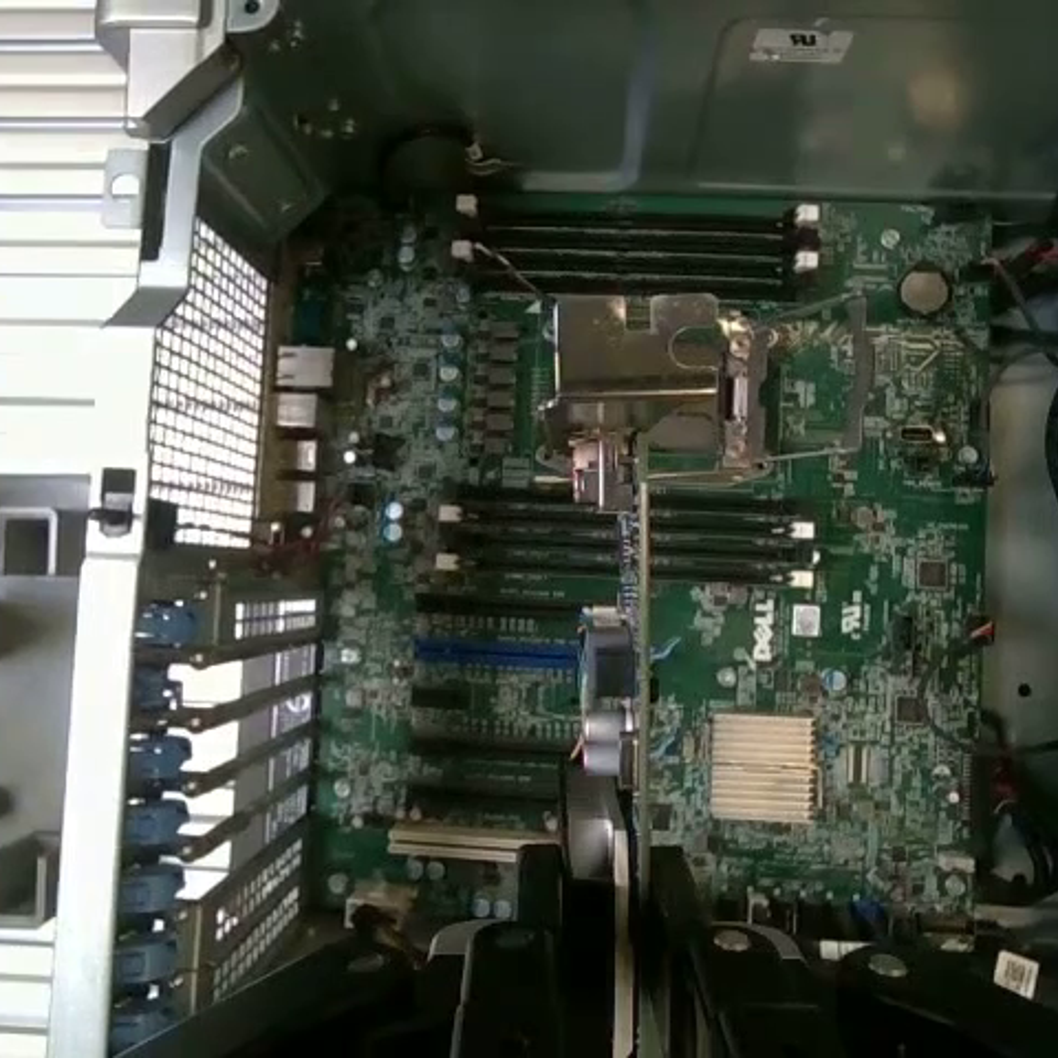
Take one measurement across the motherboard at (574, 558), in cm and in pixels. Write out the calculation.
Real span ≈ 28.6 cm
Edge pixels: (322, 558), (981, 558)
Span in pixels = 981 - 322 = 659 px
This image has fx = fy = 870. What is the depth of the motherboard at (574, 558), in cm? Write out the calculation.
Depth = focal length · real span / span in pixels = 870 · 28.6 / 659 = 37.8 cm
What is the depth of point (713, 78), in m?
0.301
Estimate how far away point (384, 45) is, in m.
0.295
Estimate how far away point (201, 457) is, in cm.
28.3
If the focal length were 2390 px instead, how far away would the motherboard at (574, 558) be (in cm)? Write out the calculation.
Depth = focal length · real span / span in pixels = 2390 · 28.6 / 659 = 103.7 cm
